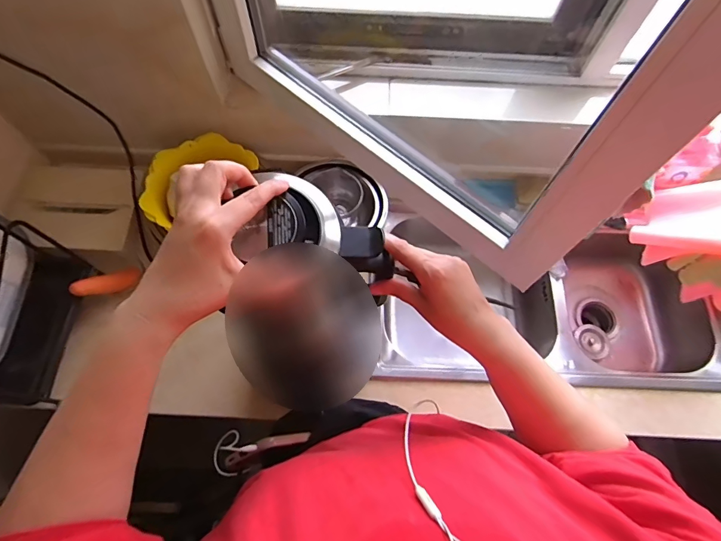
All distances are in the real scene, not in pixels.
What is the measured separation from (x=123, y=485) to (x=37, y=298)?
24.46 inches

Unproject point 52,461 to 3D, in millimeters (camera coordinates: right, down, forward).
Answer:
(-220, 137, 296)

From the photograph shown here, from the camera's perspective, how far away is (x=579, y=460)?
379 millimetres

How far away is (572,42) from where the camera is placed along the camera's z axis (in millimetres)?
796

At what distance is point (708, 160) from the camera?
81.3cm

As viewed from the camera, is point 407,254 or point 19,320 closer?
point 407,254

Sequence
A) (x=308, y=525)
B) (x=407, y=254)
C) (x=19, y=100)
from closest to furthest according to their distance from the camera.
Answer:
(x=308, y=525)
(x=407, y=254)
(x=19, y=100)

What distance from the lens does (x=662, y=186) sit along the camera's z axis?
0.83 meters

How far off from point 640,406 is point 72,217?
4.012ft

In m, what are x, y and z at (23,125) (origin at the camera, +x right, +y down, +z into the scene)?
(-0.731, -0.315, 0.900)

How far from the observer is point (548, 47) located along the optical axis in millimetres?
789

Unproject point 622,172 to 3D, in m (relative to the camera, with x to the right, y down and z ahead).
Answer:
(0.263, -0.098, 0.415)

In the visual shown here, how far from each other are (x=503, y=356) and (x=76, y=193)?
0.99m

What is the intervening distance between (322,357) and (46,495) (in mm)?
535

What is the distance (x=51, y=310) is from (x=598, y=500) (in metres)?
0.91

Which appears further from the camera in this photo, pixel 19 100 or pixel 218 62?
pixel 19 100

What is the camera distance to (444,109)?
0.81 m

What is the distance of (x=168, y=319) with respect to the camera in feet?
1.02

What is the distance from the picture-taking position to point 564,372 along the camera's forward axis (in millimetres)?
833

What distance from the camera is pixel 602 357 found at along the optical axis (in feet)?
3.31

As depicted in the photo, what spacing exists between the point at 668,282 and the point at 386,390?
73.4cm

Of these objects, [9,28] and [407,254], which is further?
[9,28]

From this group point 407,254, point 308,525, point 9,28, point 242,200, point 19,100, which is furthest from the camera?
point 19,100
